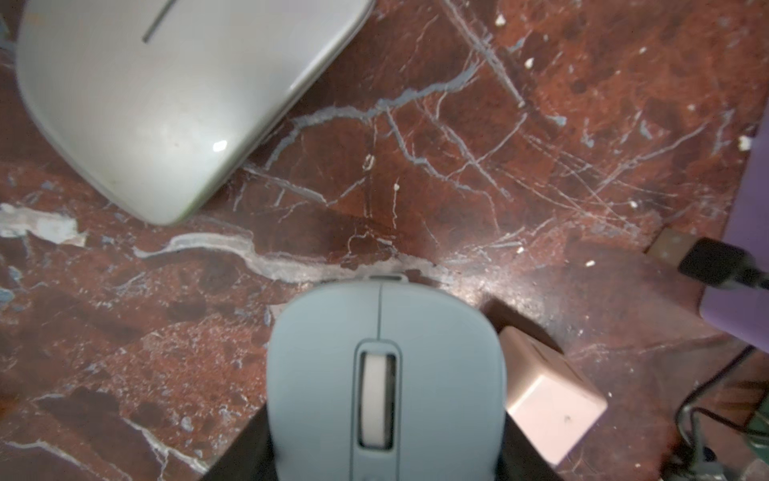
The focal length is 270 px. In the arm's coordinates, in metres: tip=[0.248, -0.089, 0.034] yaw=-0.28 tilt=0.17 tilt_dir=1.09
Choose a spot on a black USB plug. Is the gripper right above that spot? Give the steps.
Black USB plug: pixel (698, 251)
Spot straight below the gripper: (380, 341)
Error right in the image ~ 0.112 m
Error up in the image ~ 0.044 m
Image right, in the arm's axes = (cos(yaw), sin(yaw)) = (cos(-0.28), sin(-0.28)) = (0.961, -0.276)
Image up, in the arm's axes = (-sin(yaw), cos(yaw)) = (0.276, 0.961)
Move = error right * image right + error up * image up = 0.112 * (0.961, -0.276) + 0.044 * (0.276, 0.961) = (0.120, 0.011) m
Goal = tip + move = (0.248, -0.089) + (0.120, 0.011) = (0.368, -0.078) m
Distance to move = sqrt(0.120**2 + 0.011**2) = 0.121 m
Lined up (within 0.02 m)? 0.121 >= 0.02, so no
